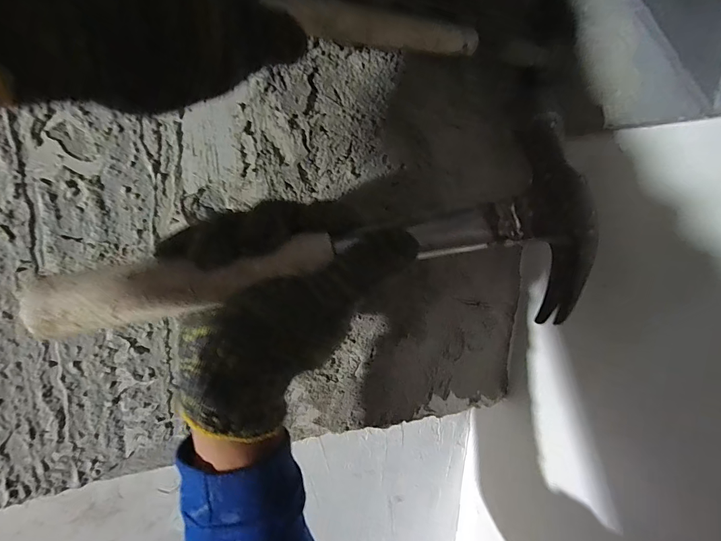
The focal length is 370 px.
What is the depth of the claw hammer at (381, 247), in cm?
20.9
